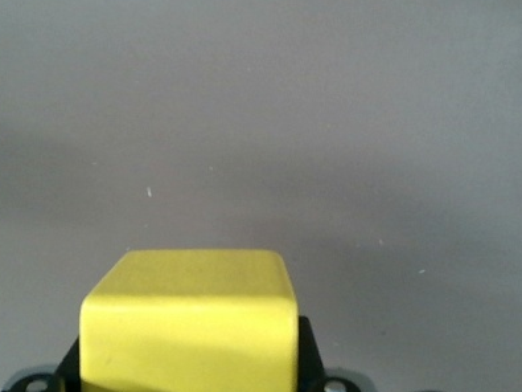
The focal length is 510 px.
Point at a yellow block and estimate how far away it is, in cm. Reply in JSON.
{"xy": [190, 330], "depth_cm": 11.6}
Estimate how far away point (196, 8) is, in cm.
30.6
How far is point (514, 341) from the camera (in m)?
0.36
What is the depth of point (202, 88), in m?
0.32
